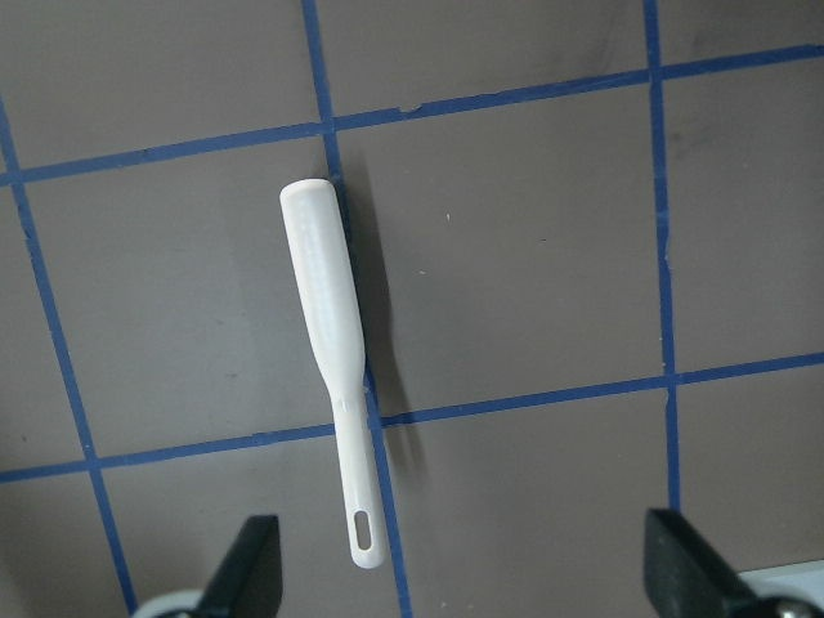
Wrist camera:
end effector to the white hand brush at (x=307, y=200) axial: 25.2 cm
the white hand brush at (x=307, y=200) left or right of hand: Left
